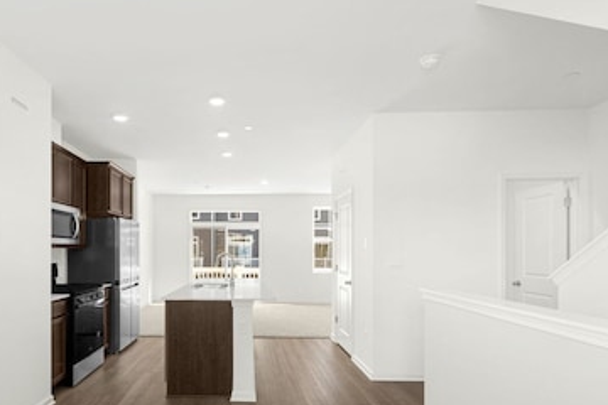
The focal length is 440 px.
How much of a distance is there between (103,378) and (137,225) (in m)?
2.46

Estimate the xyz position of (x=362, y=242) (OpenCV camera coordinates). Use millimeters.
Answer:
(613, 480, 5175)

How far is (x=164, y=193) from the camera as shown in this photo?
413 inches

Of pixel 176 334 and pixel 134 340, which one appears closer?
pixel 176 334

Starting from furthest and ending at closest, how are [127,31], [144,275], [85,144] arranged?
[144,275] → [85,144] → [127,31]

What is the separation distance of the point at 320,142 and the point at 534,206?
251 centimetres

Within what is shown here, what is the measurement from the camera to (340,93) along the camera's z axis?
13.8 ft

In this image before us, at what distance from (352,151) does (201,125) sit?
6.19 ft

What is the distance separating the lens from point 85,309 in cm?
417

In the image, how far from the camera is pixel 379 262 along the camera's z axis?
4.72 m

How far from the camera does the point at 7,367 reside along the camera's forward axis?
2.70m

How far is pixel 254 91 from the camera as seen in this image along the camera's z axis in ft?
13.3

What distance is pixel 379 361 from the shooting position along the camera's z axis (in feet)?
15.1

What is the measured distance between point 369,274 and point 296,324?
130 inches

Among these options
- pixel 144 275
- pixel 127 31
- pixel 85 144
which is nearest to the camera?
pixel 127 31

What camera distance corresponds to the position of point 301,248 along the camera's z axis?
10815mm

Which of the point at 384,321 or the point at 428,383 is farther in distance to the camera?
the point at 384,321

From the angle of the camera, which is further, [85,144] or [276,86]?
[85,144]

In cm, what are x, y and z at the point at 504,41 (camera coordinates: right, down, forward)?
(130, -105, 346)

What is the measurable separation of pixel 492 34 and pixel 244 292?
2.83m

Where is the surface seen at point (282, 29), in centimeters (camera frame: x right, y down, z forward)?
(-17, -108, 302)

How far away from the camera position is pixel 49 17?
2.66 m

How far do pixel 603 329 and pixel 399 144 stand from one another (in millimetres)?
3226
